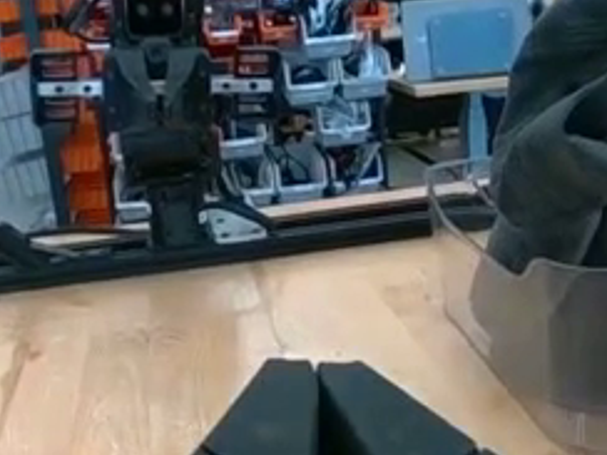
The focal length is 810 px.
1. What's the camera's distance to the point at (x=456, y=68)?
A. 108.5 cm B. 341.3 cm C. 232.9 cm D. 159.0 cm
C.
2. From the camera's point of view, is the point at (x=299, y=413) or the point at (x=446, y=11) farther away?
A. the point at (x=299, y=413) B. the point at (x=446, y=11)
B.
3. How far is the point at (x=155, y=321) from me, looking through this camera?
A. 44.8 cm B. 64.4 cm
B.
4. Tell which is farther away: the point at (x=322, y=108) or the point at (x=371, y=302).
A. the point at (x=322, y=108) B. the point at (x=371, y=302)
A.
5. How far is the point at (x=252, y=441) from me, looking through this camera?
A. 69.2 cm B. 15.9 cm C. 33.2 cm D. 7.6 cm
D.
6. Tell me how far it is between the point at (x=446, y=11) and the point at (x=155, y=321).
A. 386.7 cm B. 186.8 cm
B.
